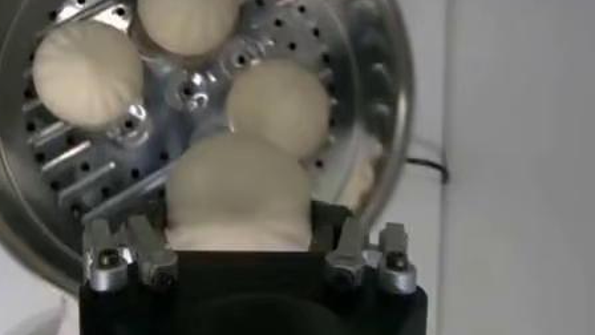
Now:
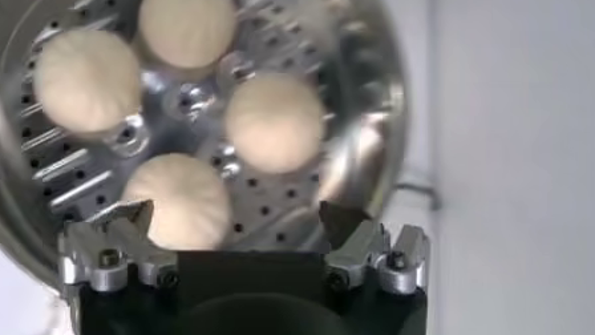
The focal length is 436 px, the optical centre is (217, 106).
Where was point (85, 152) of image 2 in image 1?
[89, 144]
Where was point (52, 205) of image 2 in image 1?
[60, 197]
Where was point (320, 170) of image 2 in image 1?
[325, 157]
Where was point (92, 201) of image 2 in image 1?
[98, 192]
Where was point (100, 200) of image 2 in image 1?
[105, 191]
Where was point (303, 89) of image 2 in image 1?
[306, 76]
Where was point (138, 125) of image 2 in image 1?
[141, 116]
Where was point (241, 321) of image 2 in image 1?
on the gripper
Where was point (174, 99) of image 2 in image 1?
[175, 88]
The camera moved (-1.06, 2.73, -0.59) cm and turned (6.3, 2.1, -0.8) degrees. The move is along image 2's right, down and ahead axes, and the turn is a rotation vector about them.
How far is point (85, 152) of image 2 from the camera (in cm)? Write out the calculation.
Match in image 1: (89, 144)
Lens distortion: small
Corrected for the turn = (89, 144) rotated by (-6.3, -2.1, 0.8) degrees = (68, 192)
Disparity in y = 192 - 152 = 40 px
Pixels from centre = 192 - 106 = 86 px
Depth = (focal length · move down - pixels from centre · move ahead) / disparity = (436 · 2.73 - 86 · (-0.59)) / 40 = (1190.28 - (-50.74)) / 40 = 1241.02 / 40 = 31.0 cm
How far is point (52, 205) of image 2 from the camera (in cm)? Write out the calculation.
Match in image 1: (60, 197)
Lens distortion: small
Corrected for the turn = (60, 197) rotated by (-6.3, -2.1, 0.8) degrees = (35, 248)
Disparity in y = 248 - 205 = 43 px
Pixels from centre = 248 - 106 = 142 px
Depth = (focal length · move down - pixels from centre · move ahead) / disparity = (436 · 2.73 - 142 · (-0.59)) / 43 = (1190.28 - (-83.78)) / 43 = 1274.06 / 43 = 29.6 cm
